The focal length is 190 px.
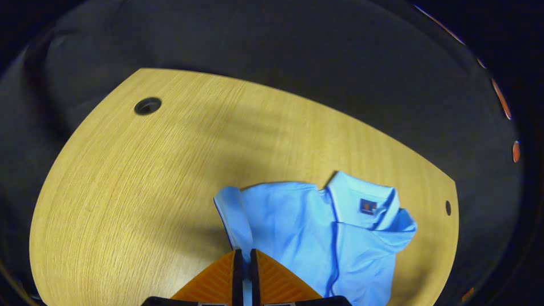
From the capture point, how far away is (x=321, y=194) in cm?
26.1

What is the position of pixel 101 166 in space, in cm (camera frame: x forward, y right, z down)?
(20.9, -28.5, 1.2)

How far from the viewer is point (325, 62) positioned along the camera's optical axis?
292mm

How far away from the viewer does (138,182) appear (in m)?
0.214

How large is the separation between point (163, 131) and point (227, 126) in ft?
0.378

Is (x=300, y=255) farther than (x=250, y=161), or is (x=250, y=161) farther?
(x=250, y=161)

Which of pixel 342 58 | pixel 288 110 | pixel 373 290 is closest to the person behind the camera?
pixel 373 290

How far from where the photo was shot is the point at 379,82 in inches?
11.16

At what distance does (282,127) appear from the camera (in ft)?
1.093

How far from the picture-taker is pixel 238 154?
279mm

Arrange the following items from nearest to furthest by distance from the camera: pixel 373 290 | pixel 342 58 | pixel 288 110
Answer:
pixel 373 290, pixel 342 58, pixel 288 110

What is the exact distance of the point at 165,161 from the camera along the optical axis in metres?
0.245

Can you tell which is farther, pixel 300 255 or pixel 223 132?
pixel 223 132

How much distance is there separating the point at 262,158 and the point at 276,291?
0.225m

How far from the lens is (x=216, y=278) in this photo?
81 millimetres

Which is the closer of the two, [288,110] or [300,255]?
[300,255]

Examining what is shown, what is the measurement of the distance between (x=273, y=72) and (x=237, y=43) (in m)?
0.104

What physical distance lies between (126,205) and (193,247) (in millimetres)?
124

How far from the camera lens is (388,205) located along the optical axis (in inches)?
10.58

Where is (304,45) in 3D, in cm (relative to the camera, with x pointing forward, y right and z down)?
(27.2, 6.4, -21.9)

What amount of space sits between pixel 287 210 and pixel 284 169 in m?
0.074

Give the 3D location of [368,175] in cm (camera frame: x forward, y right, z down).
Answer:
(31.4, 18.7, 4.2)

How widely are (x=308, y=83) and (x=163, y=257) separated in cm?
42.2
